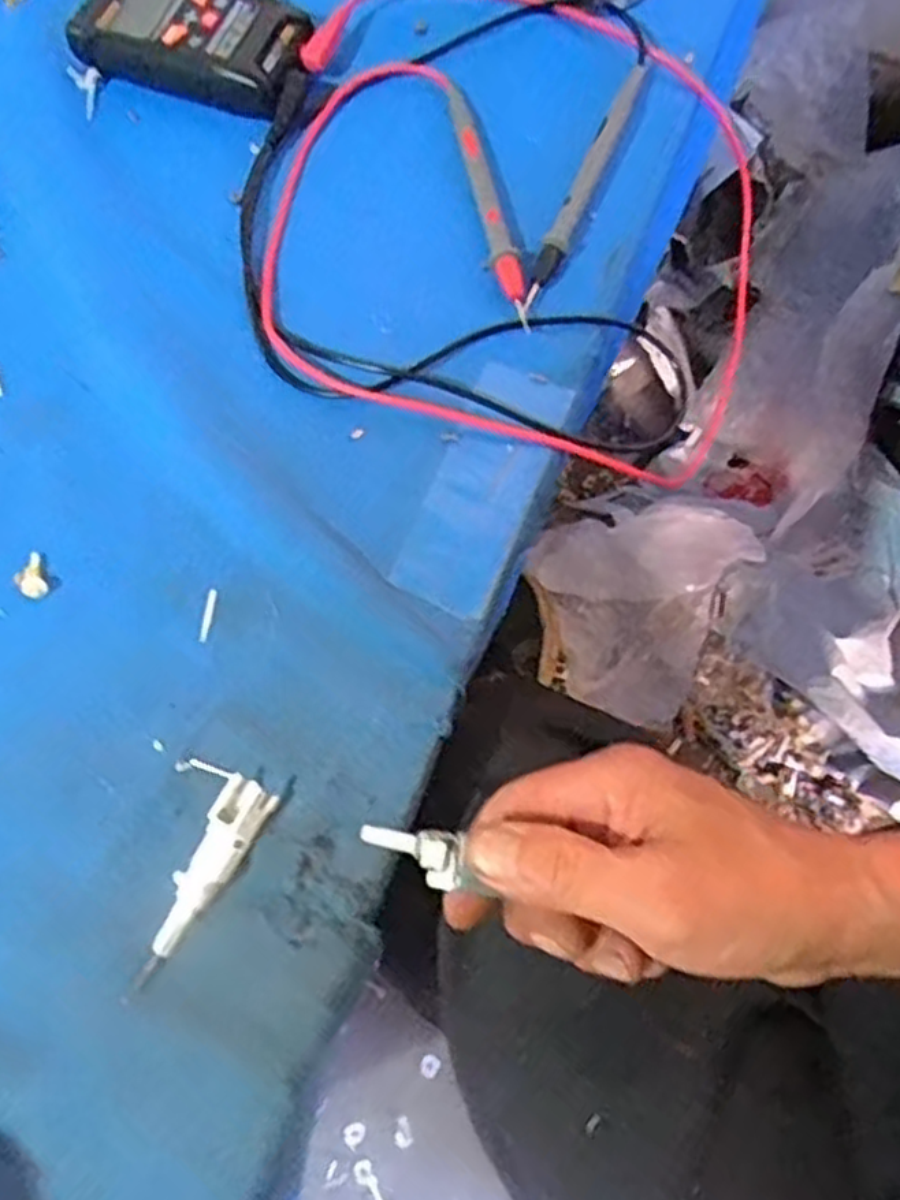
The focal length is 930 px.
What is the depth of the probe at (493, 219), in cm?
43.6
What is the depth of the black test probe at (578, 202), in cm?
43.2
